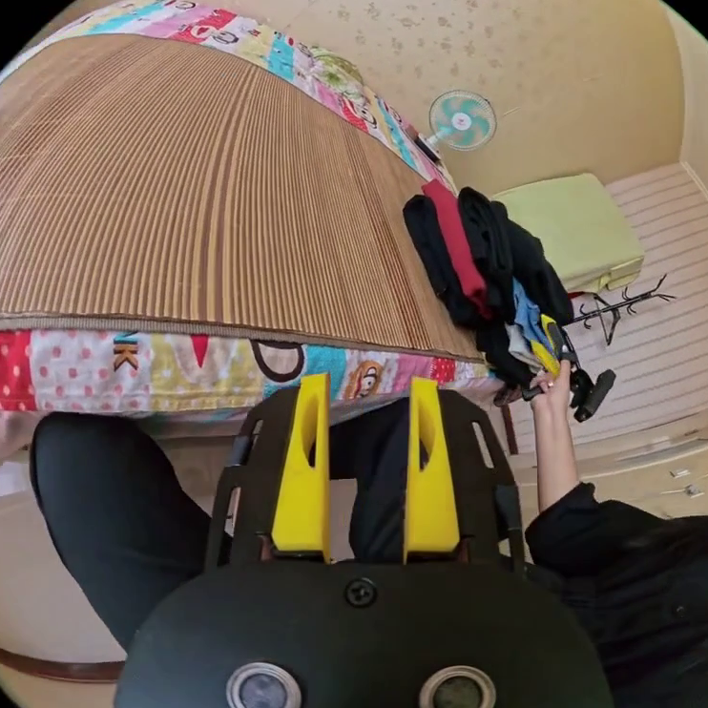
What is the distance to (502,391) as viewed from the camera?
794 mm

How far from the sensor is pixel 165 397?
0.19 m

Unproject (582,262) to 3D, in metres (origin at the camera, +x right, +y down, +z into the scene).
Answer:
(1.556, -0.683, 1.393)

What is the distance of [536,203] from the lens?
1.58 m

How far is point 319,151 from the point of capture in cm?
47.8

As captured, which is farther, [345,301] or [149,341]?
[345,301]

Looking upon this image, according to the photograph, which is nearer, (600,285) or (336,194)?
(336,194)

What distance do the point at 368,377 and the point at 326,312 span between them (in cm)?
10.0

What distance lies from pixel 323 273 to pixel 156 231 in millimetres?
208

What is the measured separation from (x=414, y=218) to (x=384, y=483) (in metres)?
0.58

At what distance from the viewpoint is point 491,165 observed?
1.46 meters

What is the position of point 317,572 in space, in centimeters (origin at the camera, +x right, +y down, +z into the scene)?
(-0.9, 4.6, 4.5)

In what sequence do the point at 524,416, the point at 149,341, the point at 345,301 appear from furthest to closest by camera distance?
1. the point at 524,416
2. the point at 345,301
3. the point at 149,341

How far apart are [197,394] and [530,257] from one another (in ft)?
2.14

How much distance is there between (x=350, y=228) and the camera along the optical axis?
44.5 cm

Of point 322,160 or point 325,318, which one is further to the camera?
point 322,160

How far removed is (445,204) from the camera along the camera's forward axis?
1.853 ft

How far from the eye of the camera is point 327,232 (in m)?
0.40

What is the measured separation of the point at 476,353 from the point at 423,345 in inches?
10.51

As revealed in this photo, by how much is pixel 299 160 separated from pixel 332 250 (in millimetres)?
207

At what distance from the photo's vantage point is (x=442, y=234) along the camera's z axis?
0.57 m

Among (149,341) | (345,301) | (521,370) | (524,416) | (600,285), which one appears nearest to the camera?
(149,341)

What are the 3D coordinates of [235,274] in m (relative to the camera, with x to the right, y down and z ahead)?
(-0.120, -0.082, 0.254)
